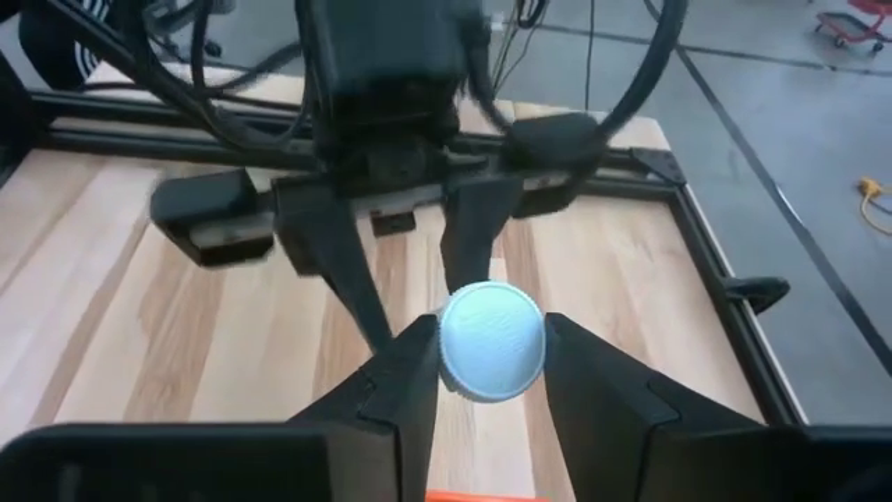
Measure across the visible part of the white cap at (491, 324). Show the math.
True span ≈ 2.7 cm
Opposite edges: (491, 282), (491, 402)
Span in pixels = 402 − 282 = 120 px
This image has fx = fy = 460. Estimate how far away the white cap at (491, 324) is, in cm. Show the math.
Distance from the camera = focal length × true span / span in pixels = 460 × 2.7 / 120 = 10.3 cm
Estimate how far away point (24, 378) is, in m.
0.335
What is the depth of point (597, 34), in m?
2.802
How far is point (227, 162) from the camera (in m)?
0.496
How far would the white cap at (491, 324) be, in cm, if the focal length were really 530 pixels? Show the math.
Distance from the camera = focal length × true span / span in pixels = 530 × 2.7 / 120 = 11.9 cm
